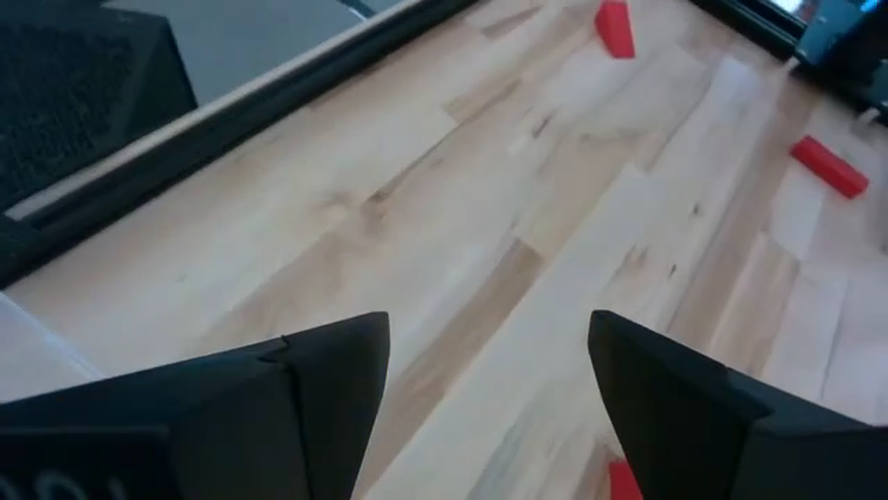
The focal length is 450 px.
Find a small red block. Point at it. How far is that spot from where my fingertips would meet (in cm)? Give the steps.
Where the fingertips would meet: pixel (490, 333), depth ~ 11.0 cm
Small red block: pixel (809, 152), depth ~ 46.8 cm
Ahead = object depth - fingertip depth = 46.8 - 11.0 = 35.8 cm
Right of the fingertips ~ 36.9 cm
Down from the fingertips ~ -12.6 cm
Total distance = sqrt(ahead**2 + right**2 + down**2) = sqrt(35.8**2 + 36.9**2 + (-12.6)**2) = 52.9 cm
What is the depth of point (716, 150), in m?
0.453
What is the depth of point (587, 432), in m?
0.288
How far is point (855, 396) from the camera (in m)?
0.348
